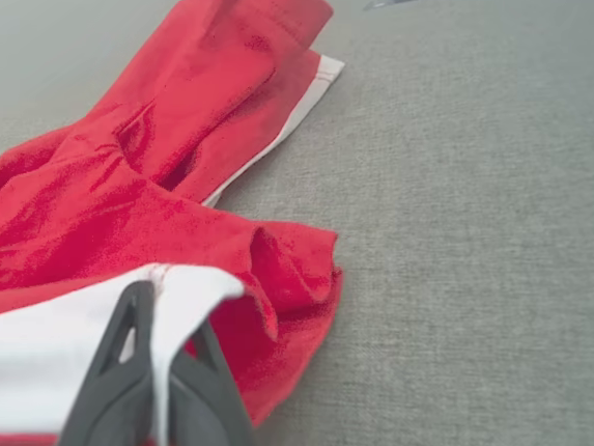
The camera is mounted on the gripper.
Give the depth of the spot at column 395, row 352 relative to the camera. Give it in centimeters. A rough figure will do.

Its depth is about 16 cm.

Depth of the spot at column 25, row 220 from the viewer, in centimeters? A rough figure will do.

It's 16 cm away.

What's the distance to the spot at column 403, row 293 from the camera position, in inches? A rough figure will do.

The depth is 7 in.

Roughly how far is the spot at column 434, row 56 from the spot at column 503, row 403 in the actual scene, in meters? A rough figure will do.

I'd say 0.18 m.

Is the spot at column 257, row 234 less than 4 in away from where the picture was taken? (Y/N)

N

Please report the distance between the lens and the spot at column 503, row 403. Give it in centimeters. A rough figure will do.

Maybe 15 cm.

